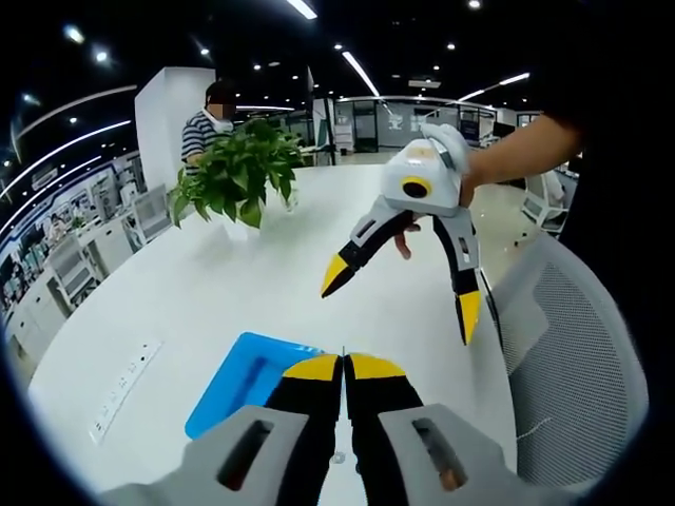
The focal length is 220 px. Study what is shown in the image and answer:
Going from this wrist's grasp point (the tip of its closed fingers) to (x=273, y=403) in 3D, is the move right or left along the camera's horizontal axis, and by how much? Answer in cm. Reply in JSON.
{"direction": "left", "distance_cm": 2.8}

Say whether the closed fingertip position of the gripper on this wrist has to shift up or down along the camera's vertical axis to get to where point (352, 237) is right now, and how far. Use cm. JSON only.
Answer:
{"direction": "up", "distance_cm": 7.7}

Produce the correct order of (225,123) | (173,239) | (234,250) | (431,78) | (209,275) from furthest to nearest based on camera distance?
(431,78), (225,123), (173,239), (234,250), (209,275)

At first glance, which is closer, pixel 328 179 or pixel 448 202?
pixel 448 202

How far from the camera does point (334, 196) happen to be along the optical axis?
2.995 ft

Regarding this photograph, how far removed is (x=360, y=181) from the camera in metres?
1.127

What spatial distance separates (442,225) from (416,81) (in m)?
6.139

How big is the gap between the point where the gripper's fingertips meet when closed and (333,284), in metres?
0.129

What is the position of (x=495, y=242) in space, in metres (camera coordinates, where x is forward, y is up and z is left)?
(2.093, 0.126, -1.720)

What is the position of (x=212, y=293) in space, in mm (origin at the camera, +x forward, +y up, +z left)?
(421, -86, 282)

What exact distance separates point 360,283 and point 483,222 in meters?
2.833

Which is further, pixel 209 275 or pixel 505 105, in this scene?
pixel 505 105

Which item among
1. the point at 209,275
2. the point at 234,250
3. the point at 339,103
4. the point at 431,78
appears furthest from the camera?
the point at 339,103

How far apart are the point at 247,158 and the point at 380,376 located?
0.513 metres

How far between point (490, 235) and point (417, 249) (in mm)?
2358

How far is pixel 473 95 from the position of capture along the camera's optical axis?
413.4cm

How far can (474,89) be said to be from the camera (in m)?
3.823

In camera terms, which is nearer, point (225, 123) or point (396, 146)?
point (225, 123)

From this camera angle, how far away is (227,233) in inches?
27.15

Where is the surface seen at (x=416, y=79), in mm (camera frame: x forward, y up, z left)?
(4063, 4337, -1825)

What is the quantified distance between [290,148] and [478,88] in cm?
622.8

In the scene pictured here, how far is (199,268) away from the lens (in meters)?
0.510

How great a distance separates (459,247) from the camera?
19.4 cm

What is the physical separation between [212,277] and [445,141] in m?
0.530

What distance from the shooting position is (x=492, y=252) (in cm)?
194.4

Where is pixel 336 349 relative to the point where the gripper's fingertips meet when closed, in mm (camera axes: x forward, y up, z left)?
(184, -78, 11)

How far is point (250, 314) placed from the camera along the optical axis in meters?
0.367
